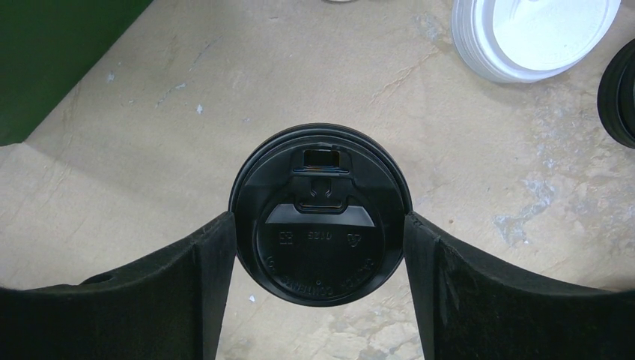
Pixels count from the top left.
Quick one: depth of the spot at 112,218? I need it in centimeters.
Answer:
approximately 27.1 centimeters
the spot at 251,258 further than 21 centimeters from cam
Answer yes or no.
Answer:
no
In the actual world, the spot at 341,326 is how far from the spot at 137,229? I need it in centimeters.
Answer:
approximately 19.6 centimeters
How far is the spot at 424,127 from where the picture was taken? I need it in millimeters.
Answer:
approximately 252 millimeters
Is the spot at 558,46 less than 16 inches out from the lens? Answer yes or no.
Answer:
yes
